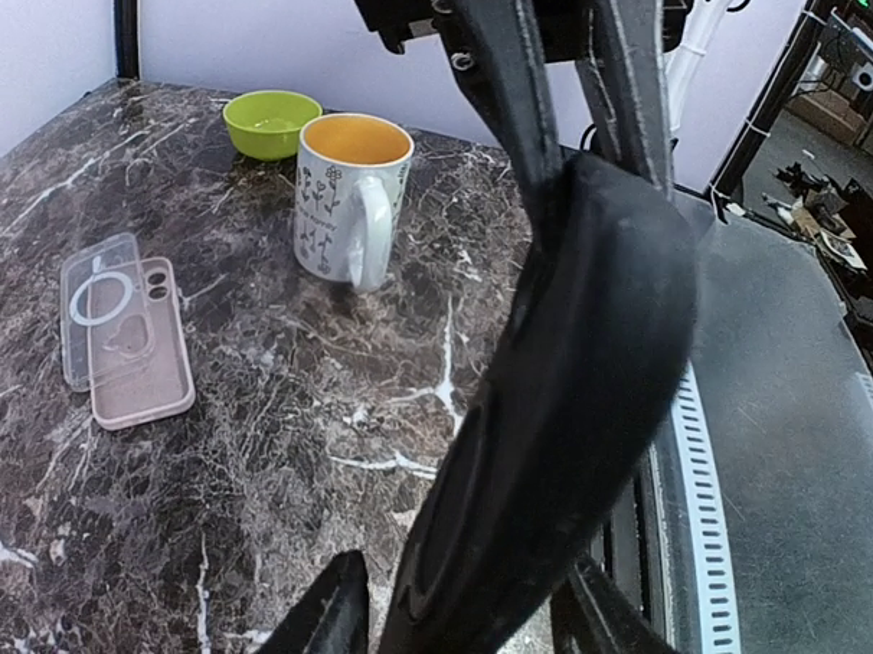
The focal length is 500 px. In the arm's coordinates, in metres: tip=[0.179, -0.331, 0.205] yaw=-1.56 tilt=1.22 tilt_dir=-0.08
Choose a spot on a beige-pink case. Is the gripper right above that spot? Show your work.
Beige-pink case: at (151, 393)
Spot straight below the gripper: (460, 572)
Error right in the picture ≈ -0.167 m
Error up in the picture ≈ 0.142 m
Picture right, in the arm's axes = (cos(yaw), sin(yaw)) = (cos(-1.56), sin(-1.56)) = (0.011, -1.000)
Picture up, in the arm's axes = (-sin(yaw), cos(yaw)) = (1.000, 0.011)
Move = error right × picture right + error up × picture up = -0.167 × (0.011, -1.000) + 0.142 × (1.000, 0.011) = (0.140, 0.169) m
Goal = tip + move = (0.179, -0.331) + (0.140, 0.169) = (0.319, -0.162) m
Distance to move = √(0.140² + 0.169²) = 0.219 m
Lined up (within 0.02 m)? 0.219 ≥ 0.02, so no
